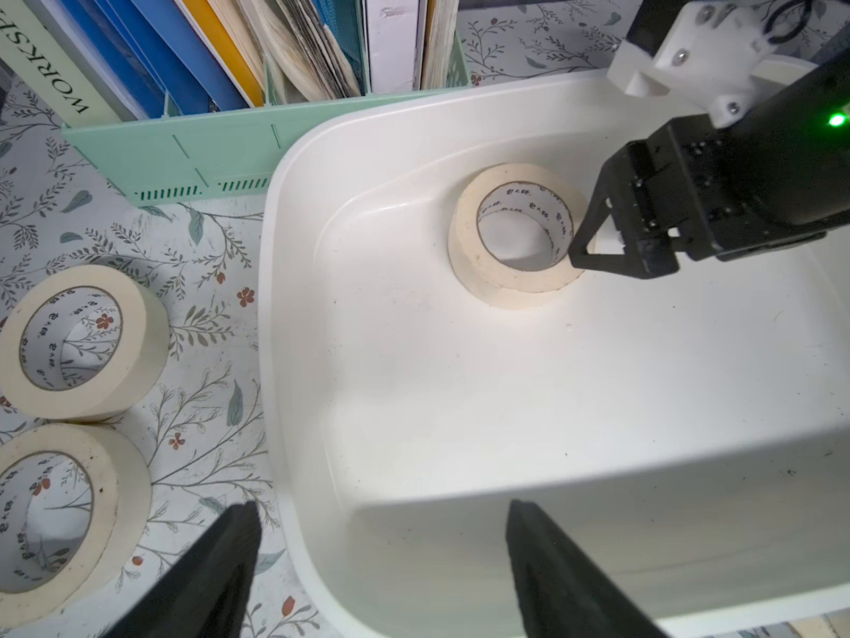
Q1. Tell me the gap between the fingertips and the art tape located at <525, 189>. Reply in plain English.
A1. Distance from the fingertips to the art tape located at <525, 189>: 0.301 meters.

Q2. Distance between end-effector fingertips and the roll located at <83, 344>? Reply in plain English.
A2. Distance from the fingertips to the roll located at <83, 344>: 0.342 meters.

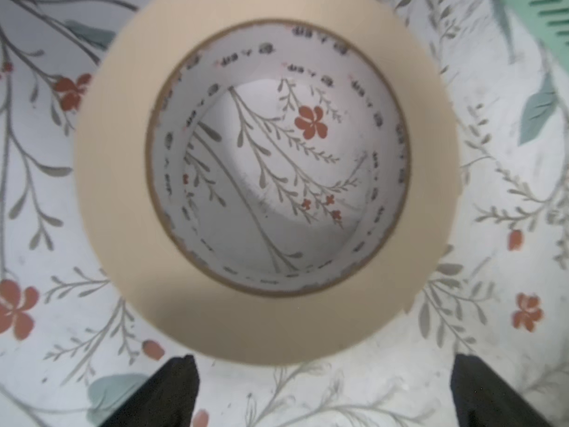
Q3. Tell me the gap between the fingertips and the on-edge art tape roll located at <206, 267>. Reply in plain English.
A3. Distance from the fingertips to the on-edge art tape roll located at <206, 267>: 0.045 meters.

